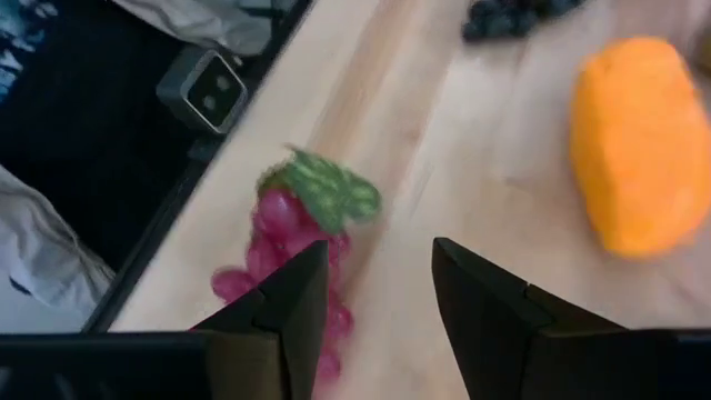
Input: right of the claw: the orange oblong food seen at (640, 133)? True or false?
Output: true
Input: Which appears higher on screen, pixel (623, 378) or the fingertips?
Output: In the frame, the fingertips appear higher than pixel (623, 378).
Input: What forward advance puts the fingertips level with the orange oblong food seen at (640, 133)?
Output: Along where the gripper points, the separation between its tips and the orange oblong food seen at (640, 133) is 5.9 cm.
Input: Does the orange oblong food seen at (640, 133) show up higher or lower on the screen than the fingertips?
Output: The orange oblong food seen at (640, 133) is higher in the image.
